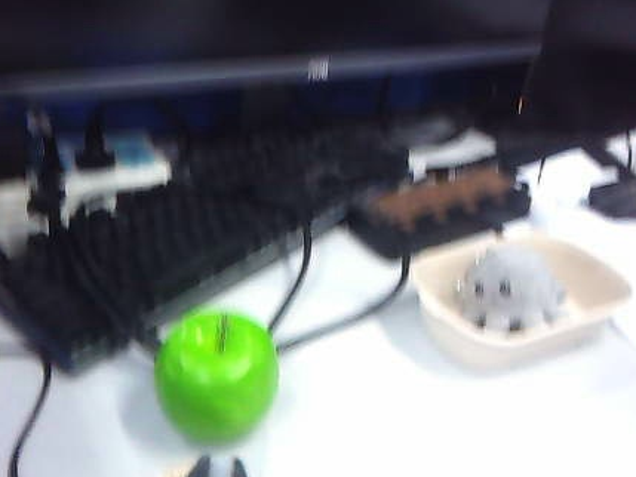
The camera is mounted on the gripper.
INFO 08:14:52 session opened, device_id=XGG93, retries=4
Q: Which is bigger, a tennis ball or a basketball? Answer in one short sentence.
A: A basketball is bigger than a tennis ball.
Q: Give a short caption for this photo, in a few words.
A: Green apple and plush toy on a cluttered desk
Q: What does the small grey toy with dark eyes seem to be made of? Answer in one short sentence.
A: It seems to be made of soft plush fabric.
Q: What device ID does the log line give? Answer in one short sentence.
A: The device ID is XGG93.
Q: At what distance from the camera does the spot at pixel (320, 313) appear?
A: 57.0 cm.
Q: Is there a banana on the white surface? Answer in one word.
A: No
